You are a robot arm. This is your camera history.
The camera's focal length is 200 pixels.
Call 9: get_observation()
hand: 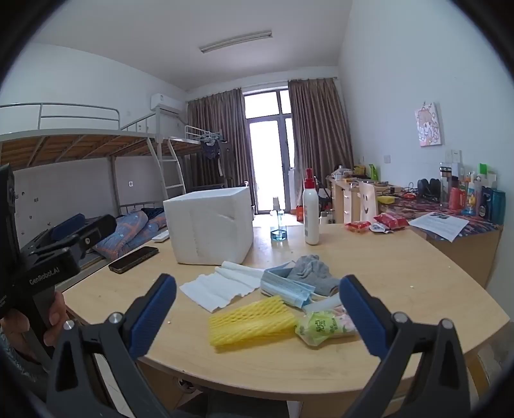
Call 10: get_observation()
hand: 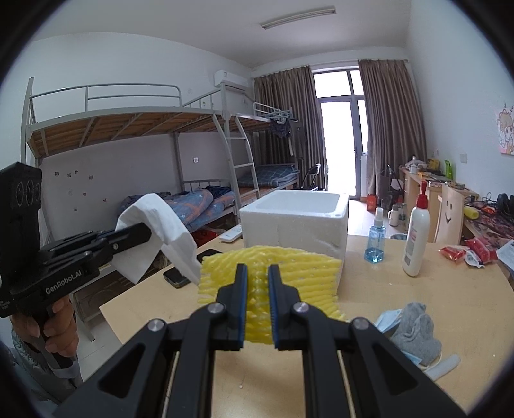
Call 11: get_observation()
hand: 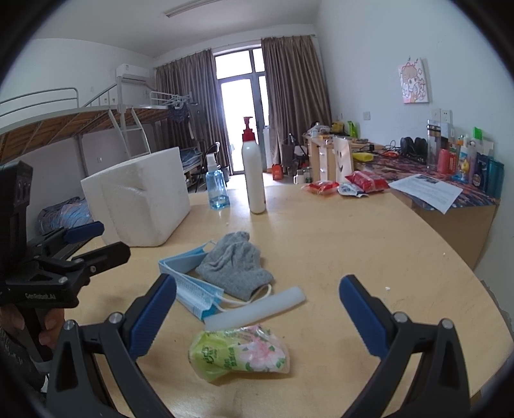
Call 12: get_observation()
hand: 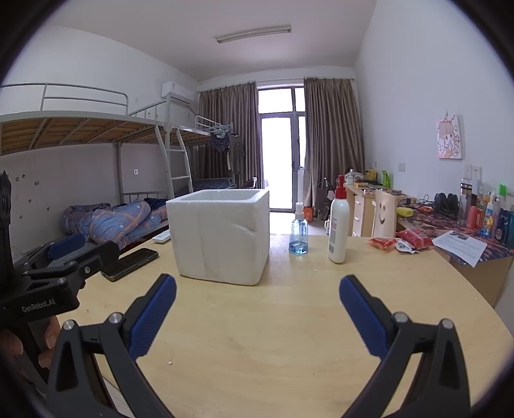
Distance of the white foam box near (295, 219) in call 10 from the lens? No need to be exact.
291mm

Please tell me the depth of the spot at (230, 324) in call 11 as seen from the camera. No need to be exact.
170mm

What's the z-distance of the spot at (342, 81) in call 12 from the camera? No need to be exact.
2873mm

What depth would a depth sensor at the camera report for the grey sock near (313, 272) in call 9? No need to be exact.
334mm

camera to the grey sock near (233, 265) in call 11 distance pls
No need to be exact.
235mm

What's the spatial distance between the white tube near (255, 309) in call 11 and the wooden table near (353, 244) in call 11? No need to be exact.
180mm

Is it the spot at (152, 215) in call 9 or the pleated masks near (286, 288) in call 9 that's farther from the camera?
the spot at (152, 215) in call 9

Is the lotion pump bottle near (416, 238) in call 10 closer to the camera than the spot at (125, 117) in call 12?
yes

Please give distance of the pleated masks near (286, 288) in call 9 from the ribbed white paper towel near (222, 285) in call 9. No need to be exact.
126mm

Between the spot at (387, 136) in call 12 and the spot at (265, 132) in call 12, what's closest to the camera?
the spot at (387, 136) in call 12

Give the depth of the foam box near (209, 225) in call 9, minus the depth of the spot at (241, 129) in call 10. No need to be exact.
-1631mm

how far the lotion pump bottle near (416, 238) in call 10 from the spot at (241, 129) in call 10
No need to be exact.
2103mm

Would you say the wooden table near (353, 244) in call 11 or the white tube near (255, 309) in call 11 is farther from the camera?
the wooden table

